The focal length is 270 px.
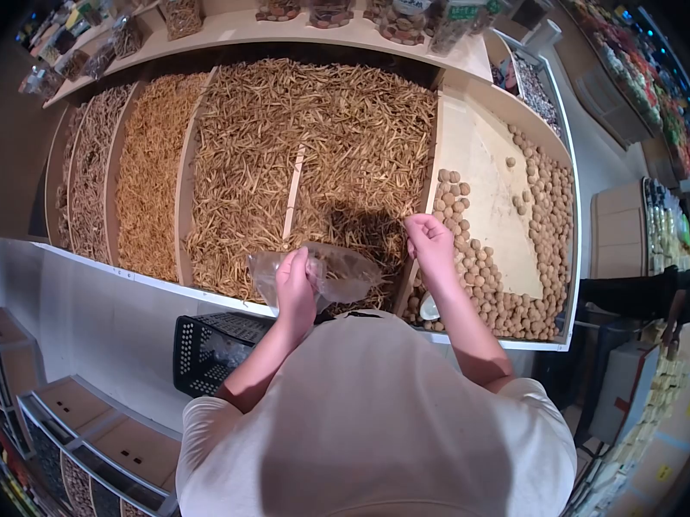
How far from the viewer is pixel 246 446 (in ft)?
0.665

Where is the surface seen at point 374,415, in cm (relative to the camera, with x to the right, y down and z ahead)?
(3.2, 16.3, 23.8)

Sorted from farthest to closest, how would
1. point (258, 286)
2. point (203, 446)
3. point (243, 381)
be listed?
1. point (258, 286)
2. point (243, 381)
3. point (203, 446)

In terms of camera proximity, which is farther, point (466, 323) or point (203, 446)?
point (466, 323)

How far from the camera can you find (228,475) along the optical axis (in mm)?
167

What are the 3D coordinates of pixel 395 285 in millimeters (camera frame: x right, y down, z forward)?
(130, 69, 666)

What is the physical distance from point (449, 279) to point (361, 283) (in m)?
0.176

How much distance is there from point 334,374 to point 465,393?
16.2 cm

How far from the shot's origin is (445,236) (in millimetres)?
430

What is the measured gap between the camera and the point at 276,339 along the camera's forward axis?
1.303ft

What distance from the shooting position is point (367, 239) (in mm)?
608

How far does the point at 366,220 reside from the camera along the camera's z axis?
593 mm

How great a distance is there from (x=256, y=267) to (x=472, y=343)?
48.7 centimetres

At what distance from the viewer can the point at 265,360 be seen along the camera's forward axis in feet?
1.288

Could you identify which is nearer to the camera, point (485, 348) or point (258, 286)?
point (485, 348)

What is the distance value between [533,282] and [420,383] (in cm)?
70.6

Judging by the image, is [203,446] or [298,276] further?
[298,276]

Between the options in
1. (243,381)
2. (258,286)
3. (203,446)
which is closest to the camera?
(203,446)

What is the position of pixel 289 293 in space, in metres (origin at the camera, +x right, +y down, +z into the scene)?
(-0.085, 0.054, 0.398)

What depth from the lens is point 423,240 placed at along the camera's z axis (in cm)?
42.2

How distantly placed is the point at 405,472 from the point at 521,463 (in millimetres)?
115

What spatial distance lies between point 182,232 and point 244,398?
0.457 metres

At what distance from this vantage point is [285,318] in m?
0.398
